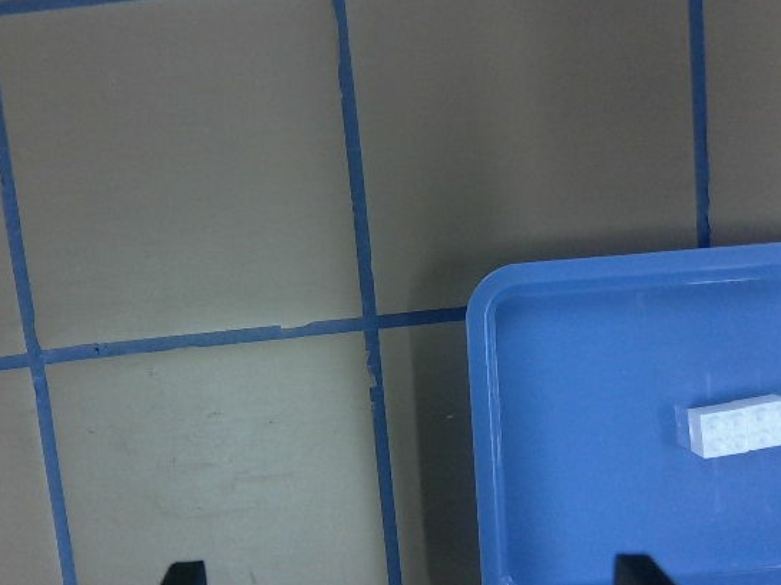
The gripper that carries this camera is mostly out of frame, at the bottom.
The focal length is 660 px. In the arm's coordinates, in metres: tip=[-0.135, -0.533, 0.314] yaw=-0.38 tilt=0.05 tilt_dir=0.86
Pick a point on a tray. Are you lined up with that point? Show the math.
Tray: at (593, 352)
Going straight down, the gripper lands at: (367, 383)
Error right in the picture ≈ 0.162 m
Error up in the picture ≈ 0.020 m
Picture right, in the arm's axes = (cos(yaw), sin(yaw)) = (cos(-0.38), sin(-0.38)) = (0.929, -0.371)
Picture up, in the arm's axes = (-sin(yaw), cos(yaw)) = (0.371, 0.929)
Move = error right · picture right + error up · picture up = 0.162 · (0.929, -0.371) + 0.020 · (0.371, 0.929) = (0.158, -0.042) m
New position = tip + move = (-0.135, -0.533) + (0.158, -0.042) = (0.023, -0.575) m
Length of the move = √(0.158² + (-0.042)²) = 0.163 m
Lined up (within 0.02 m)? 0.163 ≥ 0.02, so no
